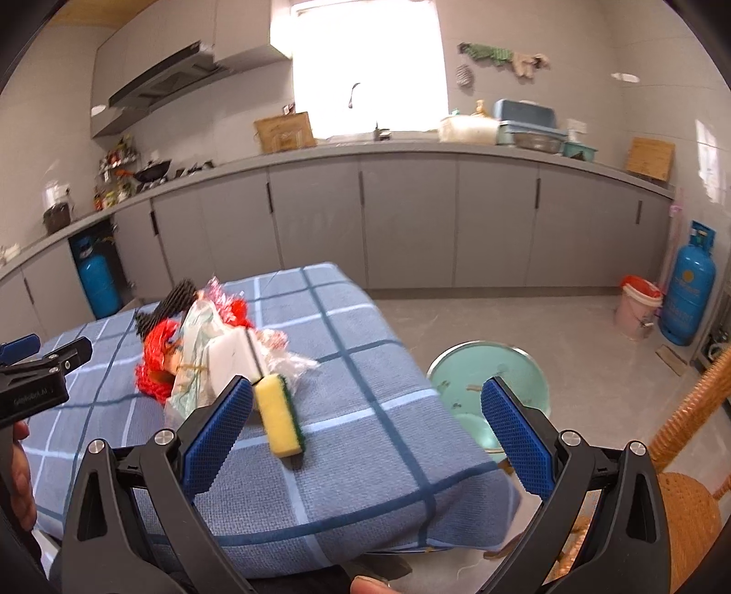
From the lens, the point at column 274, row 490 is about 20 cm away.
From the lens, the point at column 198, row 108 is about 141 cm away.
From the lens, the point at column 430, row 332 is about 119 cm away.
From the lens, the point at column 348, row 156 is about 109 cm away.
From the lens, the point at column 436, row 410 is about 27 cm away.
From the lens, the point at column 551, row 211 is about 110 cm away.
